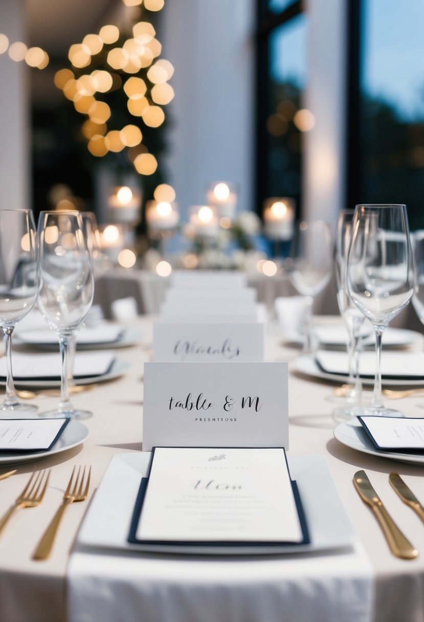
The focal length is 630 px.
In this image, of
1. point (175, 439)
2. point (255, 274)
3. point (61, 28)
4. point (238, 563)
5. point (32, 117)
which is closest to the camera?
point (238, 563)

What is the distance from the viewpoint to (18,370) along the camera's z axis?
1161 millimetres

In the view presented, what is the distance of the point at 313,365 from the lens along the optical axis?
1229 millimetres

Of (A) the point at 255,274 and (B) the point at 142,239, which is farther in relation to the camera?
(B) the point at 142,239

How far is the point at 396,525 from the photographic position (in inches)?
22.8

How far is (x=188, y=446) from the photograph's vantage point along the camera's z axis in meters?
0.73

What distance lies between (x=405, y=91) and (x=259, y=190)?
2.54 meters

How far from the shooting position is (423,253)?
1.10 metres

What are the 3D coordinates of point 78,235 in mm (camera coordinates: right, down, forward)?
(-191, -109, 904)

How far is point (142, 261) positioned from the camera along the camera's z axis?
4.15 m

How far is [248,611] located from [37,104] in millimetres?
14810

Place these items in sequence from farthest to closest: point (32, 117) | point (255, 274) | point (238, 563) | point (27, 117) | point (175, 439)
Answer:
point (32, 117), point (27, 117), point (255, 274), point (175, 439), point (238, 563)

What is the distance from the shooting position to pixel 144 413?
73 centimetres

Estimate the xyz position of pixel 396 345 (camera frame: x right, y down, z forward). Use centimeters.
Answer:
(43, 8, 147)

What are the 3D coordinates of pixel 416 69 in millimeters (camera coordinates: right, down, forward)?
(1276, -1508, 3957)

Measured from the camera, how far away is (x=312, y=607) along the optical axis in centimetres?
49

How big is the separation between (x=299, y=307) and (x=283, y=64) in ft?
15.1

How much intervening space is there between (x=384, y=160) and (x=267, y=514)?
4177 millimetres

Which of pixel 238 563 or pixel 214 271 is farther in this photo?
pixel 214 271

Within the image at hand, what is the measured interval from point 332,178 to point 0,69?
362 cm

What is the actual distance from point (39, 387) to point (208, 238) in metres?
2.10

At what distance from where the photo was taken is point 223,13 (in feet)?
20.4
